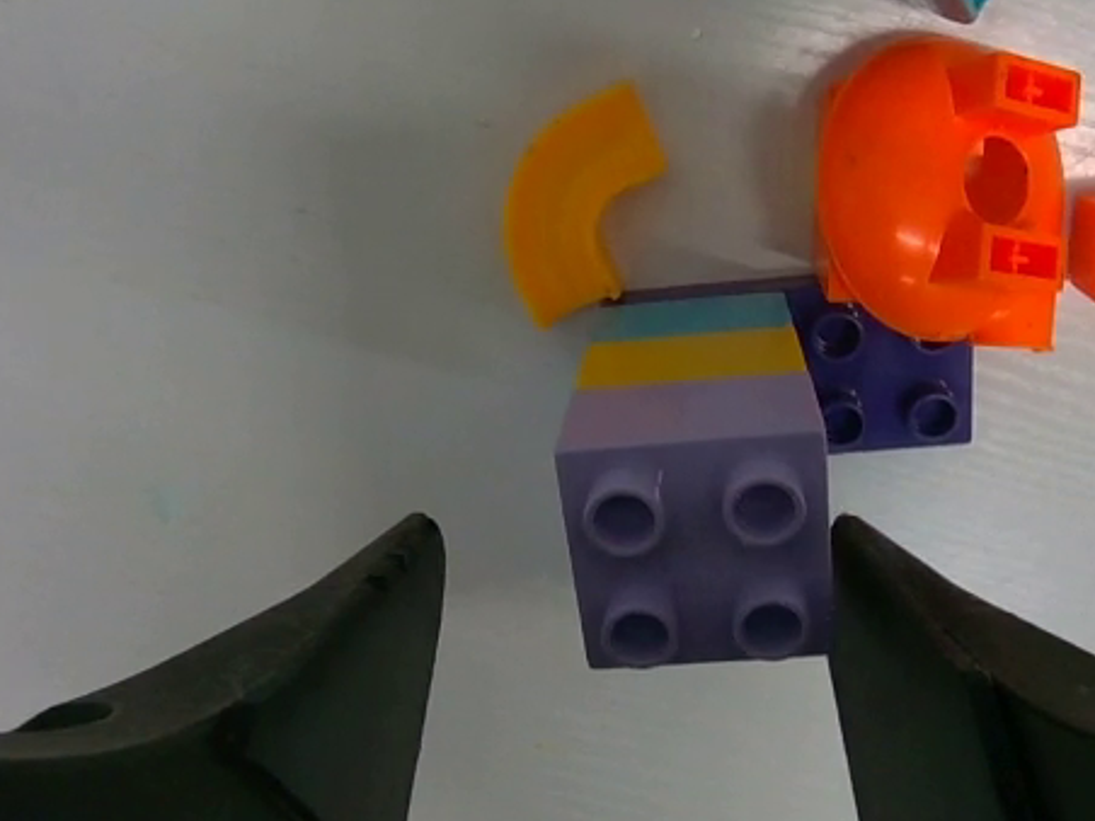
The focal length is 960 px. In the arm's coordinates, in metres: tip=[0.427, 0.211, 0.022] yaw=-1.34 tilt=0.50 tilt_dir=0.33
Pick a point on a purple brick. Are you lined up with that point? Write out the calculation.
Purple brick: pixel (691, 483)
Spot straight below the gripper: (629, 536)
Gap right in the picture ≈ 0.009 m
Gap up in the picture ≈ 0.025 m
Picture right, in the arm's axes = (cos(yaw), sin(yaw)) = (cos(-1.34), sin(-1.34)) = (0.229, -0.973)
Picture up, in the arm's axes = (-sin(yaw), cos(yaw)) = (0.973, 0.229)
Move = gap right × picture right + gap up × picture up = 0.009 × (0.229, -0.973) + 0.025 × (0.973, 0.229) = (0.026, -0.003) m
Goal = tip + move = (0.427, 0.211) + (0.026, -0.003) = (0.453, 0.208) m
Length of the move = √(0.026² + (-0.003)²) = 0.026 m
Lined up (within 0.02 m)? 0.026 ≥ 0.02, so no
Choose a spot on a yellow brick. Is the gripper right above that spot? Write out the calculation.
Yellow brick: pixel (761, 349)
Spot straight below the gripper: (629, 536)
Gap right in the picture ≈ 0.019 m
Gap up in the picture ≈ 0.032 m
Picture right, in the arm's axes = (cos(yaw), sin(yaw)) = (cos(-1.34), sin(-1.34)) = (0.229, -0.973)
Picture up, in the arm's axes = (-sin(yaw), cos(yaw)) = (0.973, 0.229)
Move = gap right × picture right + gap up × picture up = 0.019 × (0.229, -0.973) + 0.032 × (0.973, 0.229) = (0.035, -0.011) m
Goal = tip + move = (0.427, 0.211) + (0.035, -0.011) = (0.462, 0.200) m
Length of the move = √(0.035² + (-0.011)²) = 0.037 m
Lined up (within 0.02 m)? 0.037 ≥ 0.02, so no
